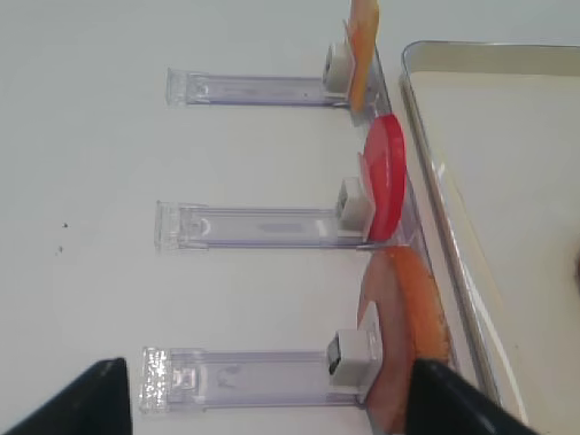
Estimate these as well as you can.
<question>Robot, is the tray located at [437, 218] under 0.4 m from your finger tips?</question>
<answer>Yes</answer>
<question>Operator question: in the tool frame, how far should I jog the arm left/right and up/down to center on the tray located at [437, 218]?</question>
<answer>Right: 0.129 m and down: 0.060 m</answer>
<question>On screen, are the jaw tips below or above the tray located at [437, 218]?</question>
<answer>Below</answer>
